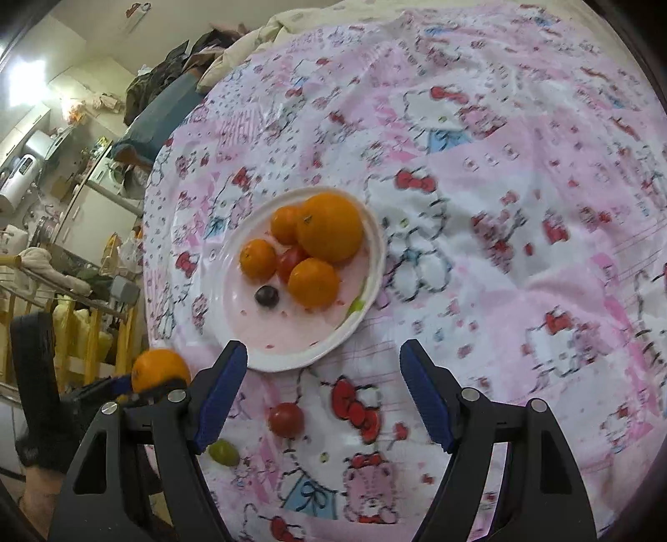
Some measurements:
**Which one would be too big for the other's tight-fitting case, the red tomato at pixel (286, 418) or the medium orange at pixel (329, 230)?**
the medium orange

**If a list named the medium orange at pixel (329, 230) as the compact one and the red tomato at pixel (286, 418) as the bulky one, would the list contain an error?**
yes

